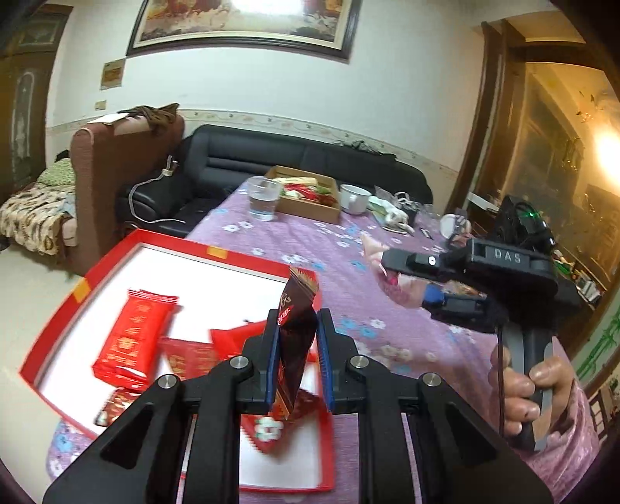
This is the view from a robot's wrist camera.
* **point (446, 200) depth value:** 1.85 m.
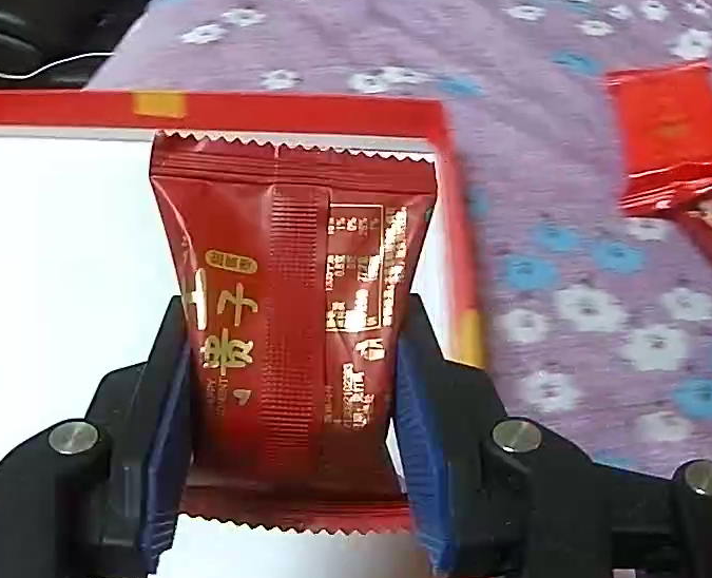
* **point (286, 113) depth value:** 0.29 m.
